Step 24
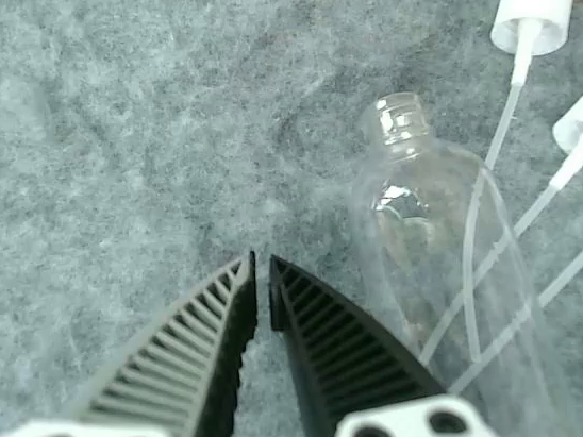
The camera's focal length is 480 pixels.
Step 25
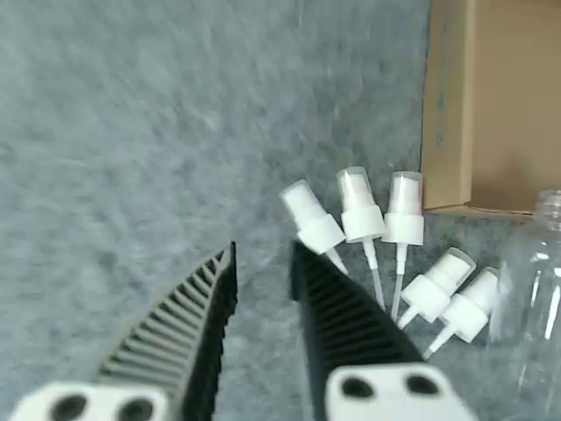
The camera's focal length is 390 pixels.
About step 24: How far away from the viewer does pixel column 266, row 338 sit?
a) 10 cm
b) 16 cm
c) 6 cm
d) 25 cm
b) 16 cm
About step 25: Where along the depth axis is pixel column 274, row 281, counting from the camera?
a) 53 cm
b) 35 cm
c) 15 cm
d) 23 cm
d) 23 cm
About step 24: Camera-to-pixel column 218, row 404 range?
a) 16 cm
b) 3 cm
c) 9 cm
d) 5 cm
c) 9 cm
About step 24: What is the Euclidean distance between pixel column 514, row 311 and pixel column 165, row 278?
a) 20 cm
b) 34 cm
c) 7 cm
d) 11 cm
d) 11 cm
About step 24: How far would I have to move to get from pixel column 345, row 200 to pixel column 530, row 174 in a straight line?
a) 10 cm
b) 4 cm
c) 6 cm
c) 6 cm
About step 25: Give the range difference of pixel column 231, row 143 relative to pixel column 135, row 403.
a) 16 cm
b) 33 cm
a) 16 cm
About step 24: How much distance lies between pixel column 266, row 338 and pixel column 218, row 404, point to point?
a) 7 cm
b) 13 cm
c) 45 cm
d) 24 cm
a) 7 cm
